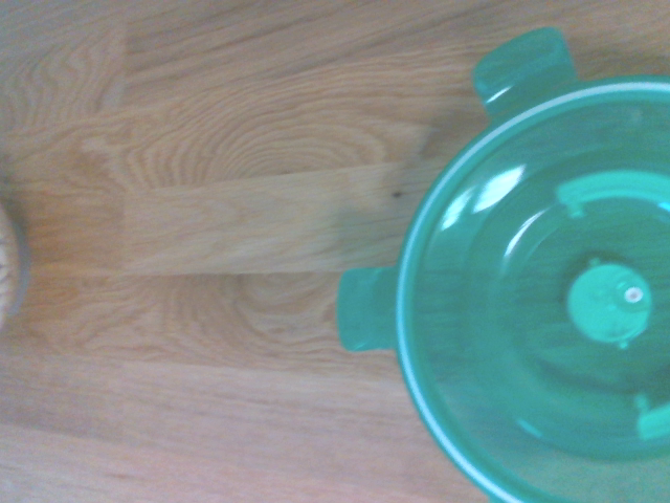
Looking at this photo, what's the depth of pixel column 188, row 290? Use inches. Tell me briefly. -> Pixel column 188, row 290 is at a depth of 14.4 in.
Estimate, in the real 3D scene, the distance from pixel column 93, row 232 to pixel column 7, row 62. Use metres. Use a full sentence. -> The segment joining pixel column 93, row 232 and pixel column 7, row 62 has a length of 0.150 m.
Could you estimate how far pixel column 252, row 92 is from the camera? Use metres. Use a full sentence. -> The distance from the camera to pixel column 252, row 92 is 0.346 m.
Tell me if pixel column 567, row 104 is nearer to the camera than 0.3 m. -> yep
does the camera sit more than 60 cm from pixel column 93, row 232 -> nope
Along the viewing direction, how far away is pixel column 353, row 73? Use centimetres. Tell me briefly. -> Pixel column 353, row 73 is at a depth of 31.6 cm.
